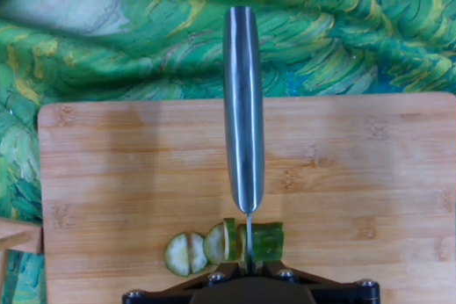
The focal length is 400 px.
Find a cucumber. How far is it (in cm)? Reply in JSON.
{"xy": [176, 253], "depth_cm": 31.1}
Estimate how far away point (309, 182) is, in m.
0.32
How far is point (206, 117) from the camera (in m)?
0.32
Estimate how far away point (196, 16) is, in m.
0.31
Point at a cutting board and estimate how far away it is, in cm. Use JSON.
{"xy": [361, 149], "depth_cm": 31.9}
